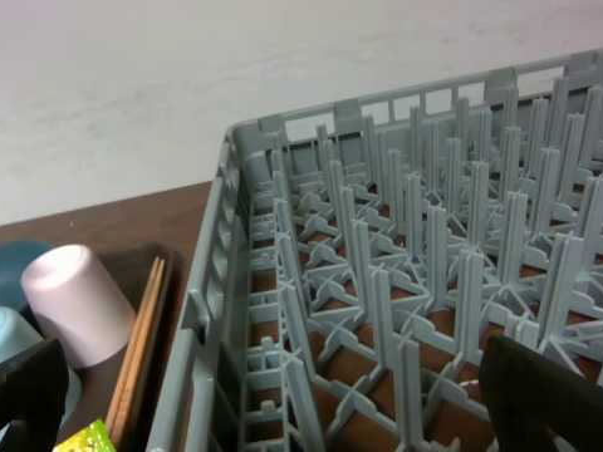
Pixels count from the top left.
What's the distance to point (x=220, y=138) from the camera position? Give it in millimetres.
578 millimeters
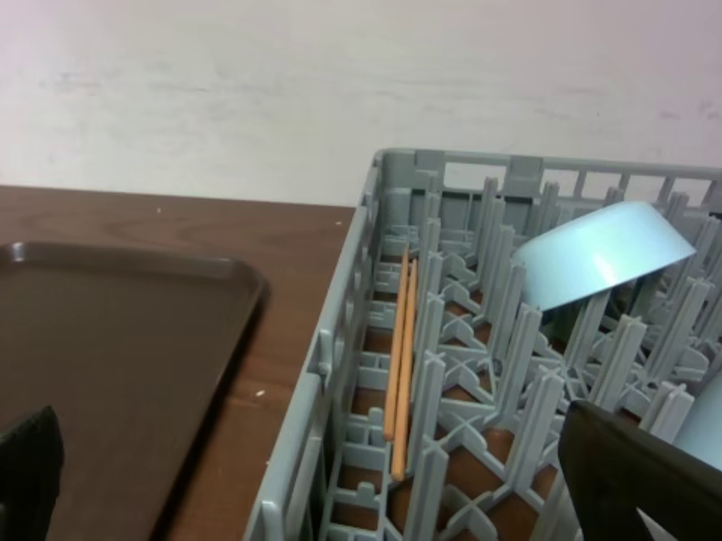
What's the distance to point (x=244, y=182) from the camera position? Give it in millimetres.
617 millimeters
